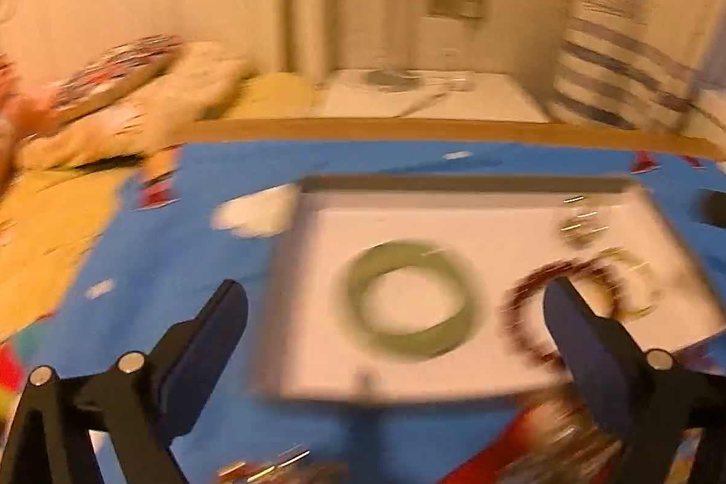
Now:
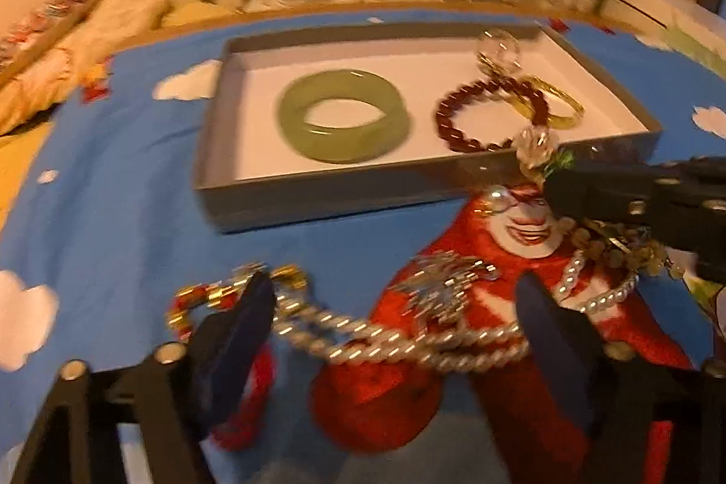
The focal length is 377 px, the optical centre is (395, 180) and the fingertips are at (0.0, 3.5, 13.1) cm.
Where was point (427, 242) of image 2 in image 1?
[470, 456]
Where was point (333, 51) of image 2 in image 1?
[410, 202]
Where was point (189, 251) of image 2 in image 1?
[238, 424]
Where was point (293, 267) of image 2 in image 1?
[338, 462]
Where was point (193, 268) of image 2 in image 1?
[241, 442]
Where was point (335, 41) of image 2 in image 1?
[414, 189]
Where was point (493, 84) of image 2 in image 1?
[570, 267]
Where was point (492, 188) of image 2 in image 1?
[546, 402]
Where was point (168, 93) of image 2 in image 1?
[233, 220]
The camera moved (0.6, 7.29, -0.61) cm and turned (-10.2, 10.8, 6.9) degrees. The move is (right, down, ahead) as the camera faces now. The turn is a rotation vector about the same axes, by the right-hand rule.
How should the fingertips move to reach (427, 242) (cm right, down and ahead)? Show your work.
Same point in image 1: (470, 456)
Lens distortion: too large to triangulate
Depth by eye: about 17.8 cm
Right of the camera = (x - centre x) * depth / focal length = (427 - 395) * 17.8 / 377 = 1.5 cm
Down from the camera = (y - centre y) * depth / focal length = (242 - 180) * 17.8 / 377 = 2.9 cm
Offset = (right, down, depth) - fingertips = (1.5, 2.9, 17.8) - (0.0, 3.5, 13.1) = (1.5, -0.6, 4.7) cm
If I closed now, would that point be between the fingertips? no
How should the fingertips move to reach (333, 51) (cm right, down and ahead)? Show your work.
Same point in image 1: (410, 202)
Lens distortion: too large to triangulate
Depth by eye: about 29.6 cm
Right of the camera: about -5.1 cm
Down from the camera: about -10.7 cm
Offset = (right, down, depth) - fingertips = (-5.1, -10.7, 29.6) - (0.0, 3.5, 13.1) = (-5.1, -14.2, 16.5) cm
If I closed now, would that point be between the fingertips? no
